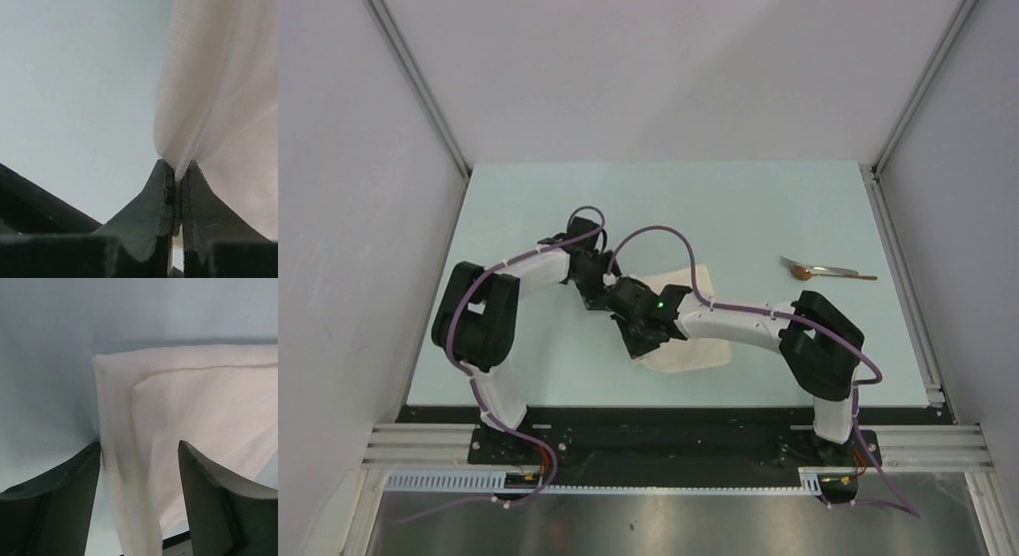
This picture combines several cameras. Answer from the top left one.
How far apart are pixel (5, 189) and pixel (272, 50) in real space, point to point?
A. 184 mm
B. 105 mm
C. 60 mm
A
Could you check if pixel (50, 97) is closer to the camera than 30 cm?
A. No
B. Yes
B
